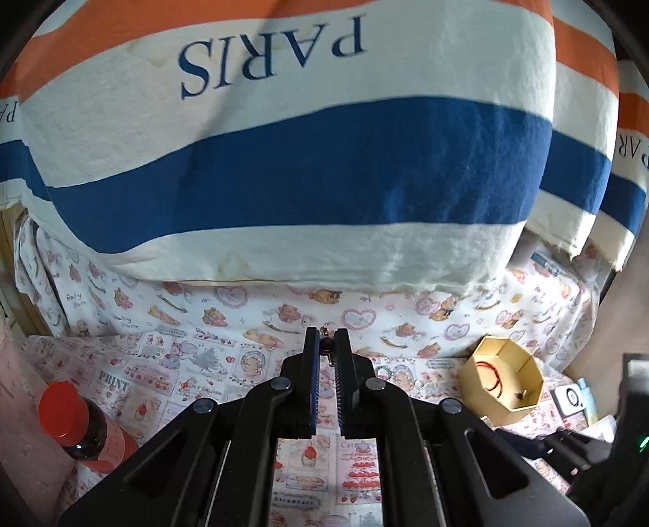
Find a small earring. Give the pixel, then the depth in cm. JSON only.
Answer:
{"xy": [325, 345], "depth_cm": 11.9}

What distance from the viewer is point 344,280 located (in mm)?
147

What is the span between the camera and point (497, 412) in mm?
196

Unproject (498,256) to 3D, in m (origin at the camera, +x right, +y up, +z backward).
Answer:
(0.104, 0.008, -0.121)

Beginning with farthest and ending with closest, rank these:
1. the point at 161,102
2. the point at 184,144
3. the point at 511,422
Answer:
the point at 511,422 → the point at 184,144 → the point at 161,102

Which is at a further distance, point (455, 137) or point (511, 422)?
point (511, 422)

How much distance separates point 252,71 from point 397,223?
129 millimetres

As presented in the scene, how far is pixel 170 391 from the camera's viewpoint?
0.20 meters

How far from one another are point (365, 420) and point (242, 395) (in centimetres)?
19.8

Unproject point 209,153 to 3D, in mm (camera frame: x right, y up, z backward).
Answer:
(-73, 76, -136)

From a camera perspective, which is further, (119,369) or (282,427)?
(119,369)

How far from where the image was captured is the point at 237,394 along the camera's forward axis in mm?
221

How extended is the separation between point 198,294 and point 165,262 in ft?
0.25

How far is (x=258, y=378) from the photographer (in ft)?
0.80

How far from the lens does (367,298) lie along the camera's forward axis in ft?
0.80

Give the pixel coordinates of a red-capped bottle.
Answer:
(81, 426)

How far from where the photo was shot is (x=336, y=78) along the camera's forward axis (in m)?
0.10

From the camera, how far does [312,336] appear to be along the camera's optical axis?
0.11 metres

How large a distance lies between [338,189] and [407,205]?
35 mm
